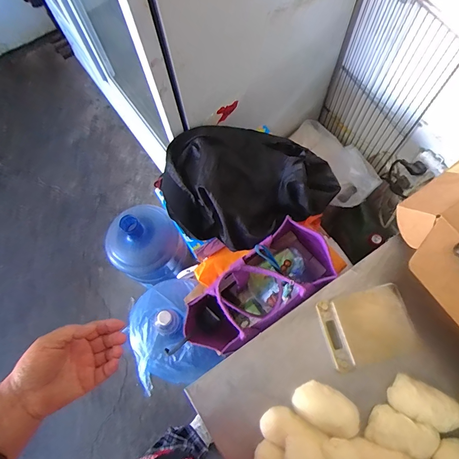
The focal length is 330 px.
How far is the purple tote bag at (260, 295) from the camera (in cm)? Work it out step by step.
Edges: (195, 344), (323, 236)
Actual span ≈ 38.7 cm
Apparent span = sqrt((323 - 195)^2 + (344 - 236)^2) = 167 px
Distance = focal length * actual span / apparent span = 330 * 38.7 / 167 = 76.5 cm
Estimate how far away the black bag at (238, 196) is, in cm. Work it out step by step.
Edges: (159, 185), (340, 185)
Actual span ≈ 41.2 cm
Apparent span = 340 - 159 = 181 px
Distance = focal length * actual span / apparent span = 330 * 41.2 / 181 = 75.1 cm
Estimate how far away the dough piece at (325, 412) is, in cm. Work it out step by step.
Edges: (295, 389), (359, 431)
Actual span ≈ 10.6 cm
Apparent span = sqrt((359 - 295)^2 + (431 - 389)^2) = 77 px
Distance = focal length * actual span / apparent span = 330 * 10.6 / 77 = 45.4 cm
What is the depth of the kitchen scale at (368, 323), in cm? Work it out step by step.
Edges: (325, 340), (408, 314)
Actual span ≈ 12.9 cm
Apparent span = sqrt((408 - 325)^2 + (340 - 314)^2) = 87 px
Distance = focal length * actual span / apparent span = 330 * 12.9 / 87 = 48.9 cm
